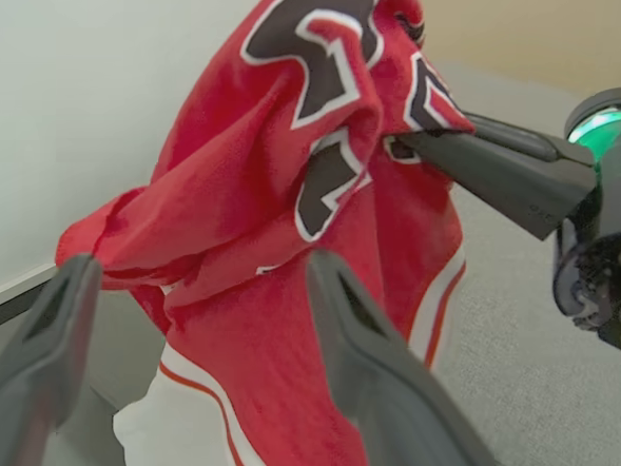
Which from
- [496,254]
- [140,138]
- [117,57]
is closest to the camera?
[496,254]

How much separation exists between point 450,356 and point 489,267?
0.134m

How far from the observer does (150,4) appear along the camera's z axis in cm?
76.1

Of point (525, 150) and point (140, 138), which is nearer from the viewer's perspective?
point (525, 150)

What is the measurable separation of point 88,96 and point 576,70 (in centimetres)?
140.7

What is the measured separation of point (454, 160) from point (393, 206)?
3.1cm

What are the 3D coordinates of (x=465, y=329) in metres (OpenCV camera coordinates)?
(0.131, 0.084, 0.487)

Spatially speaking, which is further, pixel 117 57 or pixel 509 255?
pixel 117 57

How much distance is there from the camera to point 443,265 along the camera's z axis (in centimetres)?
24.0

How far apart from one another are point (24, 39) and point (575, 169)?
0.634 meters

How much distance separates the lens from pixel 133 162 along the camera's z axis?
2.894 ft

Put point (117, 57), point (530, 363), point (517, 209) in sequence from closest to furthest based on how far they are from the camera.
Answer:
1. point (517, 209)
2. point (530, 363)
3. point (117, 57)

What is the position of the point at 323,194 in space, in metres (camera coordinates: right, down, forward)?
(0.004, -0.012, 0.170)

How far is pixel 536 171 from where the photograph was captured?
0.205 metres

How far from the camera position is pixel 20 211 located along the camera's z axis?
27.62 inches

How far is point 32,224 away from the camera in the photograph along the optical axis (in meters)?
0.730

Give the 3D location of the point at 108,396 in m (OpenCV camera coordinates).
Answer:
(-0.230, 0.191, 0.560)

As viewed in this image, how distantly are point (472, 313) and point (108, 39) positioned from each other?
60.6 centimetres

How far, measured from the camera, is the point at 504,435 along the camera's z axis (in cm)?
42.7

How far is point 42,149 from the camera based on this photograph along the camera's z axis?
0.689m

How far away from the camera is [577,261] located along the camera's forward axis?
195 millimetres

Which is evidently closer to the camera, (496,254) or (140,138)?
(496,254)

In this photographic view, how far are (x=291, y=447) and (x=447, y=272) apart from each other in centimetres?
10.0
